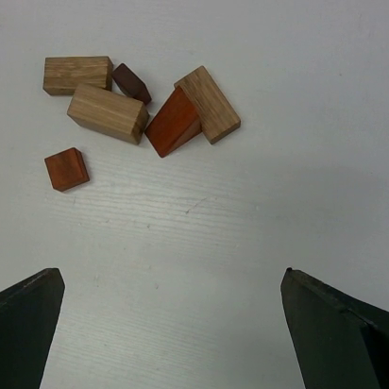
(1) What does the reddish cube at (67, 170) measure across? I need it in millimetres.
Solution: 33 millimeters
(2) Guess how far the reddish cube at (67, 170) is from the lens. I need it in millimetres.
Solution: 319 millimeters
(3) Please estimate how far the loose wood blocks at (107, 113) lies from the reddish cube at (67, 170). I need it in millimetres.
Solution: 60 millimeters
